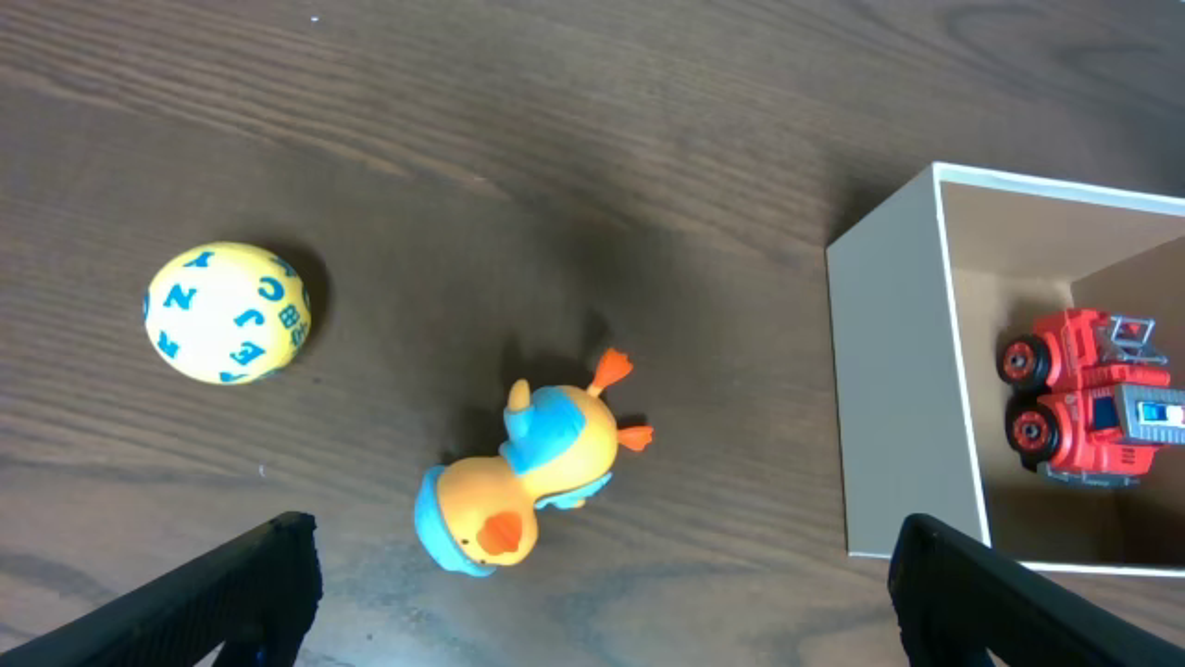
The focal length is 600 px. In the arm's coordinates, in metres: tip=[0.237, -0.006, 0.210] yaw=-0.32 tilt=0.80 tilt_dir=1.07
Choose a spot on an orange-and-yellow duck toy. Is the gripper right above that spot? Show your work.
Orange-and-yellow duck toy: pixel (484, 493)
Going straight down, the gripper lands at: (521, 540)
Error right in the image: about -0.018 m
Error up in the image: about 0.018 m
Image right, in the arm's axes = (cos(yaw), sin(yaw)) = (cos(-0.32), sin(-0.32)) = (0.949, -0.315)
Image up, in the arm's axes = (-sin(yaw), cos(yaw)) = (0.315, 0.949)
Move = error right * image right + error up * image up = -0.018 * (0.949, -0.315) + 0.018 * (0.315, 0.949) = (-0.011, 0.023) m
Goal = tip + move = (0.237, -0.006) + (-0.011, 0.023) = (0.226, 0.017) m
Length of the move = sqrt((-0.011)^2 + 0.023^2) = 0.025 m
Lined up (within 0.02 m)? 0.025 >= 0.02, so no
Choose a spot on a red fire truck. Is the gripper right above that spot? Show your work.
Red fire truck: pixel (1087, 428)
Going straight down, the gripper lands at: (521, 540)
Error right in the image: about 0.303 m
Error up in the image: about 0.061 m
Image right, in the arm's axes = (cos(yaw), sin(yaw)) = (cos(-0.32), sin(-0.32)) = (0.949, -0.315)
Image up, in the arm's axes = (-sin(yaw), cos(yaw)) = (0.315, 0.949)
Move = error right * image right + error up * image up = 0.303 * (0.949, -0.315) + 0.061 * (0.315, 0.949) = (0.307, -0.038) m
Goal = tip + move = (0.237, -0.006) + (0.307, -0.038) = (0.544, -0.044) m
Length of the move = sqrt(0.307^2 + (-0.038)^2) = 0.309 m
Lined up (within 0.02 m)? 0.309 >= 0.02, so no
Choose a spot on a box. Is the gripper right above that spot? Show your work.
Box: pixel (989, 249)
Going straight down, the gripper lands at: (521, 540)
Error right in the image: about 0.276 m
Error up in the image: about 0.172 m
Image right, in the arm's axes = (cos(yaw), sin(yaw)) = (cos(-0.32), sin(-0.32)) = (0.949, -0.315)
Image up, in the arm's axes = (-sin(yaw), cos(yaw)) = (0.315, 0.949)
Move = error right * image right + error up * image up = 0.276 * (0.949, -0.315) + 0.172 * (0.315, 0.949) = (0.316, 0.076) m
Goal = tip + move = (0.237, -0.006) + (0.316, 0.076) = (0.553, 0.070) m
Length of the move = sqrt(0.316^2 + 0.076^2) = 0.325 m
Lined up (within 0.02 m)? 0.325 >= 0.02, so no
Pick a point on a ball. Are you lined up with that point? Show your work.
Ball: pixel (228, 321)
Going straight down, the gripper lands at: (521, 540)
Error right in the image: about -0.128 m
Error up in the image: about 0.085 m
Image right, in the arm's axes = (cos(yaw), sin(yaw)) = (cos(-0.32), sin(-0.32)) = (0.949, -0.315)
Image up, in the arm's axes = (-sin(yaw), cos(yaw)) = (0.315, 0.949)
Move = error right * image right + error up * image up = -0.128 * (0.949, -0.315) + 0.085 * (0.315, 0.949) = (-0.095, 0.121) m
Goal = tip + move = (0.237, -0.006) + (-0.095, 0.121) = (0.142, 0.115) m
Length of the move = sqrt((-0.095)^2 + 0.121^2) = 0.154 m
Lined up (within 0.02 m)? 0.154 >= 0.02, so no
